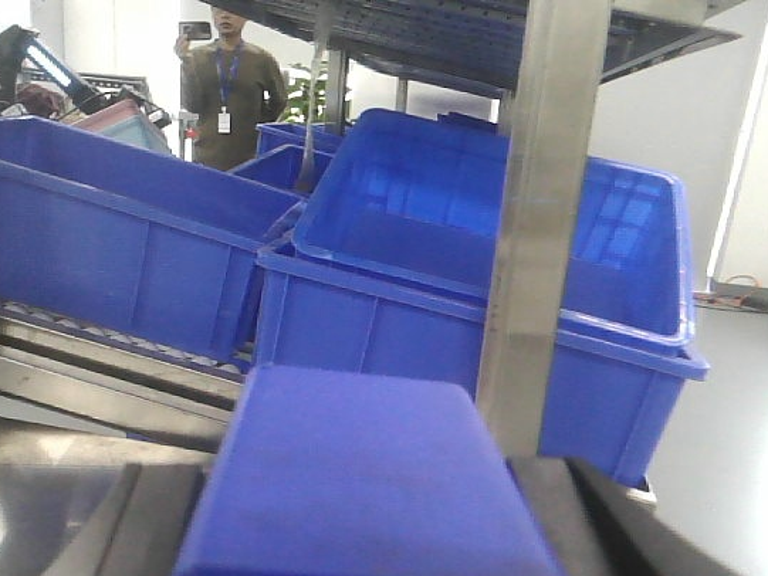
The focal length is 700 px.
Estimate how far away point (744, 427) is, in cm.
284.0
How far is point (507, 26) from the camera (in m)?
0.700
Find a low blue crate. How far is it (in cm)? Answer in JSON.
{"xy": [131, 240], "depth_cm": 82.1}
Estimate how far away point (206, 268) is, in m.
0.824
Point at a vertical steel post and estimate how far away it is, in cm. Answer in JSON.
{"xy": [567, 31], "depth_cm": 56.3}
